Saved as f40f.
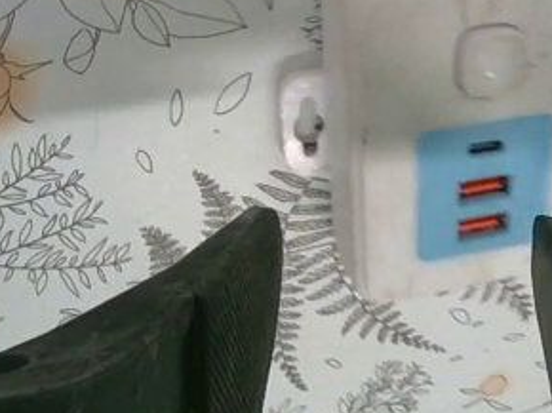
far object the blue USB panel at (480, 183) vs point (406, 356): point (406, 356)
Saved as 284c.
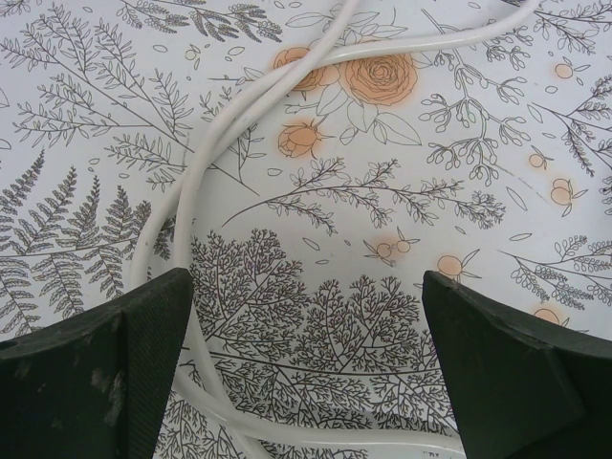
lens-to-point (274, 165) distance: 18.1 centimetres
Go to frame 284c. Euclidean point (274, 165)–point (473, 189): 9.6 centimetres
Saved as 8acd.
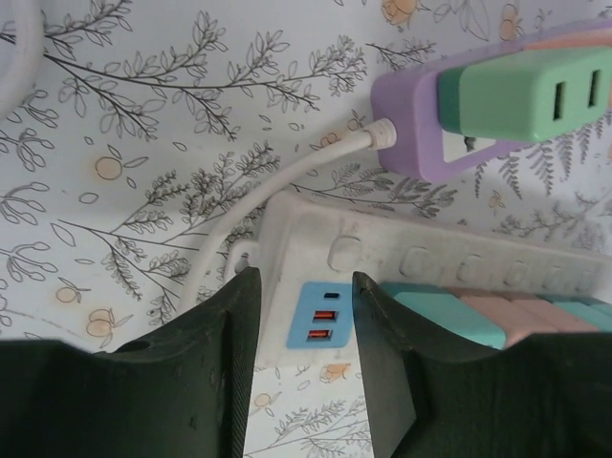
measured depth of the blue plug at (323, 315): 17.2 centimetres
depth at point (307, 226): 15.4 centimetres
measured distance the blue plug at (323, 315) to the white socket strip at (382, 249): 4.1 centimetres
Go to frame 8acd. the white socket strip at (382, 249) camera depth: 17.3 centimetres
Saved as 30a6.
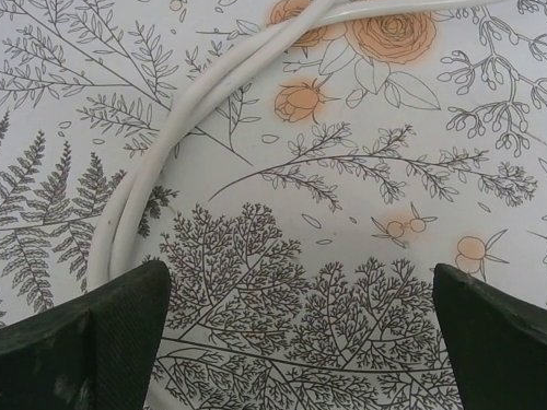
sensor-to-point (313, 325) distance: 16.0 centimetres
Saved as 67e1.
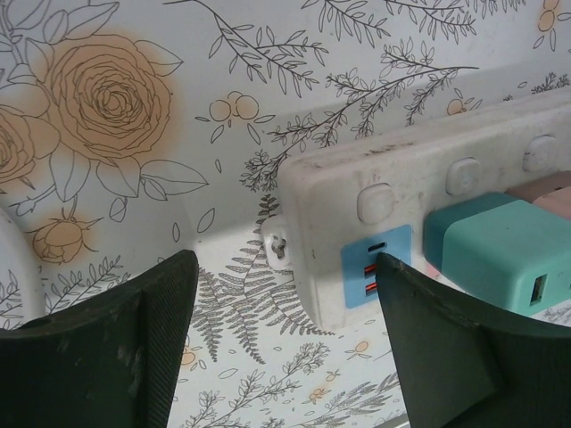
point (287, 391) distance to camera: 21.1 centimetres
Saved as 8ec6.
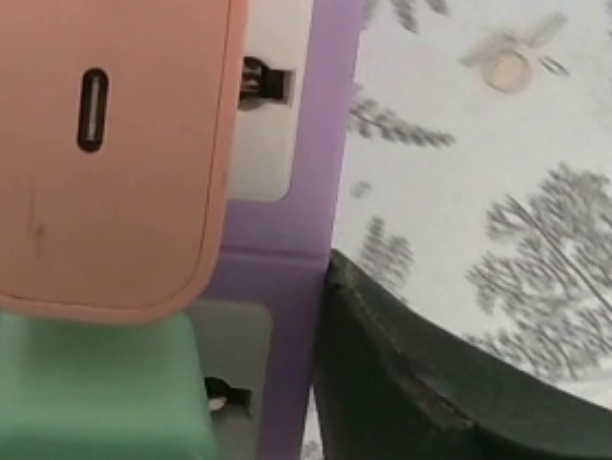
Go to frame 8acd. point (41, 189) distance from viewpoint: 13.6 centimetres
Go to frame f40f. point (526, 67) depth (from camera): 15.4 centimetres
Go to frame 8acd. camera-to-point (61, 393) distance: 3.6 centimetres
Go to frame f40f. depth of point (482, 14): 14.7 centimetres
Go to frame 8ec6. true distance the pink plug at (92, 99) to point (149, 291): 2.1 centimetres
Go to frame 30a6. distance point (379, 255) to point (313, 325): 3.7 centimetres
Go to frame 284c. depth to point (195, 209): 17.6 centimetres
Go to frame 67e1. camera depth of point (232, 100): 13.4 centimetres
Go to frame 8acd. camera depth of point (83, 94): 13.1 centimetres
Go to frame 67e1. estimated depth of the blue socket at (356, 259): 14.4 centimetres
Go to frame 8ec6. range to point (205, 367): 13.2 centimetres
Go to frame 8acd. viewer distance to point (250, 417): 21.3 centimetres
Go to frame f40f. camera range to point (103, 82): 17.4 centimetres
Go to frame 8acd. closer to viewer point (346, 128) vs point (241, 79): point (241, 79)
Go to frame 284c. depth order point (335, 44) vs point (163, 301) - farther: point (335, 44)
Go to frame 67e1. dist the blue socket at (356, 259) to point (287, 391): 11.5 centimetres
